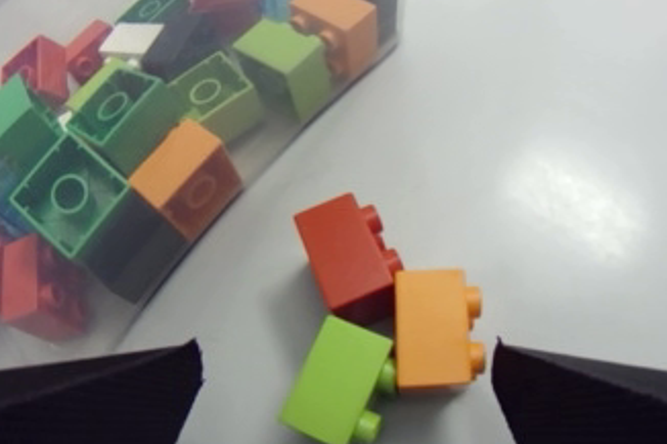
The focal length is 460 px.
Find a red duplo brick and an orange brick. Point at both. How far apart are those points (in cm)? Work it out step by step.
Red duplo brick: pixel (352, 260), depth ≈ 12.7 cm
Orange brick: pixel (185, 179), depth ≈ 14.0 cm
Difference in the image plane ≈ 5.8 cm
Depth difference = 14.0 − 12.7 = 1.3 cm
Straight-line distance = √(difference in the image plane² + depth difference²) = √(5.8² + 1.3²) = 5.9 cm
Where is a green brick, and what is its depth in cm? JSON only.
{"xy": [348, 371], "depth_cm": 11.5}
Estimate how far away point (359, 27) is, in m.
0.165
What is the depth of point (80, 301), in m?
0.127
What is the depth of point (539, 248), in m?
0.152
